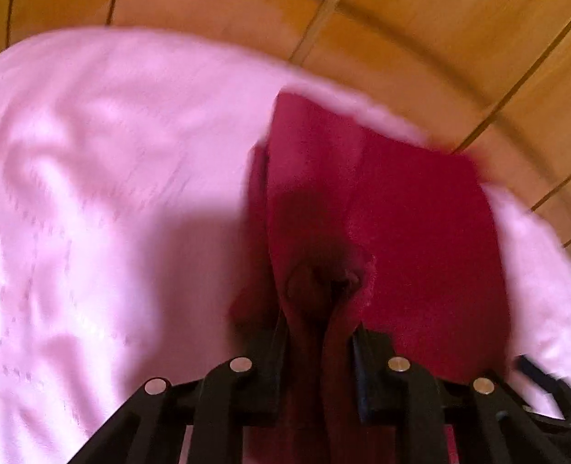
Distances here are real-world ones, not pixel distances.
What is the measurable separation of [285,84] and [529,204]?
76.6 centimetres

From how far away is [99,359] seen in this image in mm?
106

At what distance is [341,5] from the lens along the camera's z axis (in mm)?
337

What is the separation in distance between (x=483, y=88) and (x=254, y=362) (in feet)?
1.955

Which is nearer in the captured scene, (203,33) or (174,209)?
(174,209)

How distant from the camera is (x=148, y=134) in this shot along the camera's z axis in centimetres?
20.4

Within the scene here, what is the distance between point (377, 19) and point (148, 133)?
39.8 cm

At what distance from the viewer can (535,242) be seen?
1.584 feet

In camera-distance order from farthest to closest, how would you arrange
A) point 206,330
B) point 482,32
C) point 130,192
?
1. point 482,32
2. point 130,192
3. point 206,330

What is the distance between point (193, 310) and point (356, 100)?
0.404 m

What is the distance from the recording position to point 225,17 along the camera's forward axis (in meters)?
0.361

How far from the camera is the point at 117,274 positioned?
0.133 m

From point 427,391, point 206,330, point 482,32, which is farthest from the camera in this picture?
point 482,32

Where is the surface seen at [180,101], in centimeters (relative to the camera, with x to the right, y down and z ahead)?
(-10.7, -12.9, 24.6)

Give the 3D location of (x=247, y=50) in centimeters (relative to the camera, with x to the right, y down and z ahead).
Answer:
(-7.4, -31.2, 41.2)

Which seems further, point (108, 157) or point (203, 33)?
point (203, 33)

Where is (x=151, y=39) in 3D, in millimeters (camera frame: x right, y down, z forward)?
(-191, -265, 289)

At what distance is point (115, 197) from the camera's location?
15.7 centimetres

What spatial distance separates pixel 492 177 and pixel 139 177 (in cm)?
72.7

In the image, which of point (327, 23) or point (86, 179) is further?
point (327, 23)

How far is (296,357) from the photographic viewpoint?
3.56 inches

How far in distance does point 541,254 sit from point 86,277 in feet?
2.675

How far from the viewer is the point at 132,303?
0.129 m
